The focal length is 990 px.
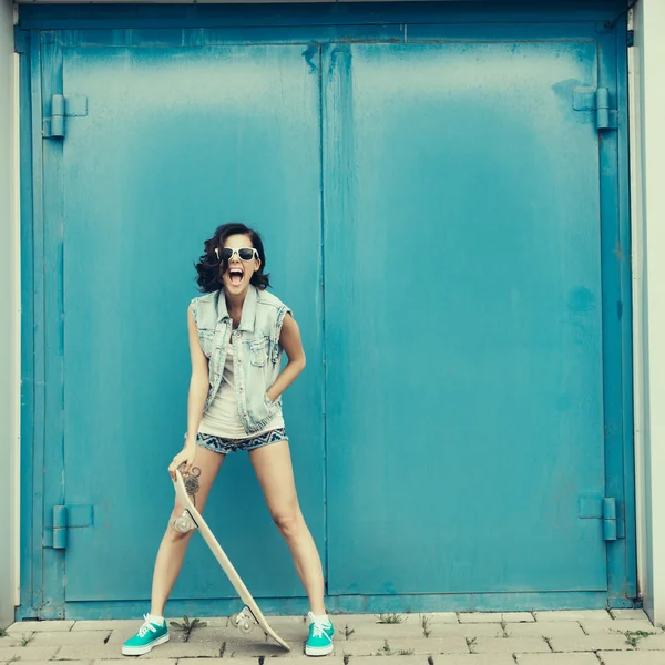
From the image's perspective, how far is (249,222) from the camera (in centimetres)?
487

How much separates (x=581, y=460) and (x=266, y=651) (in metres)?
1.79

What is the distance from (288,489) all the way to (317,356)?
2.46 ft

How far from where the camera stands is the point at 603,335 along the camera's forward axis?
489 cm

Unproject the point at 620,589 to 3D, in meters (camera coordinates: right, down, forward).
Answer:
(1.43, 1.27, 4.89)

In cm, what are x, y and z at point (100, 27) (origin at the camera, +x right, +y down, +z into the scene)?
(-116, -152, 491)

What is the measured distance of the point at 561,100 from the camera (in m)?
4.91

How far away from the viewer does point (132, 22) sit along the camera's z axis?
4914 millimetres

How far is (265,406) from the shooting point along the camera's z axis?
4344 mm

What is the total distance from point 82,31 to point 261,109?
3.20 feet

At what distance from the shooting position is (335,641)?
4.52 metres

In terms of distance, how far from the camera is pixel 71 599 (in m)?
4.86

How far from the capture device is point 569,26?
4926 millimetres

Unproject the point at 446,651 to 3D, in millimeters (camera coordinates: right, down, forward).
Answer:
(503, 1412, 4367)

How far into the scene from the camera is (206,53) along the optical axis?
491cm

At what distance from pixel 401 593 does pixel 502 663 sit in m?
0.80

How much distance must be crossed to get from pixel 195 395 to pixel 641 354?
2.17m

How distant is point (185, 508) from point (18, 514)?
1.18 metres
